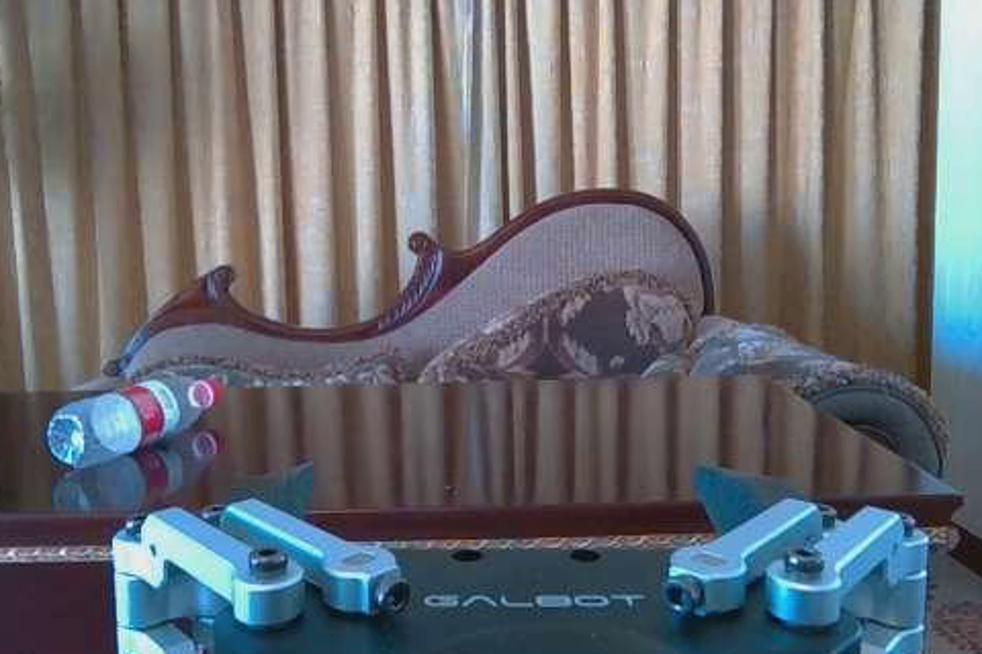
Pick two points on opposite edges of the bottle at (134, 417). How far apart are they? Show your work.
Actual size ≈ 5.8 cm
Endpoints: (126, 388), (143, 444)
Size in pixels = √((143 − 126)² + (444 − 388)²) = 59 px
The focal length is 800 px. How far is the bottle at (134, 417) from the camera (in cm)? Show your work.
Distance from the camera = focal length × actual size / size in pixels = 800 × 5.8 / 59 = 78.6 cm
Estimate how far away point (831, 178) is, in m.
2.79
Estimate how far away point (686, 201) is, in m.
2.79
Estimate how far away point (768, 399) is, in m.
0.94
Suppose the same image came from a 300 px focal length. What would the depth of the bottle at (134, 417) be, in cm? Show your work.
Distance from the camera = focal length × actual size / size in pixels = 300 × 5.8 / 59 = 29.5 cm
